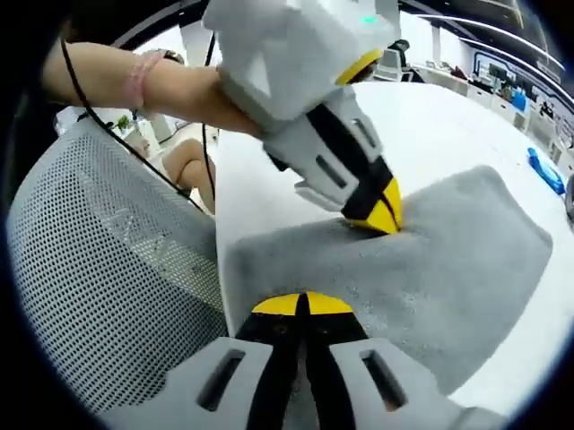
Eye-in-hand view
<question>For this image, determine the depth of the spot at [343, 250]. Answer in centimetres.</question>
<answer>13.9 centimeters</answer>
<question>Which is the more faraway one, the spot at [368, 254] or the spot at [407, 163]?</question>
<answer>the spot at [407, 163]</answer>
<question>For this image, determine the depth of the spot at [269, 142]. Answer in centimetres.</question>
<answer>9.8 centimeters</answer>
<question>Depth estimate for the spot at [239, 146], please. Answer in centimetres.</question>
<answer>33.3 centimeters</answer>
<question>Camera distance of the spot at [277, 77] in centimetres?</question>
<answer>6.2 centimeters</answer>
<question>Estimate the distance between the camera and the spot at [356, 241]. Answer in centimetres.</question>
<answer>14.3 centimeters</answer>
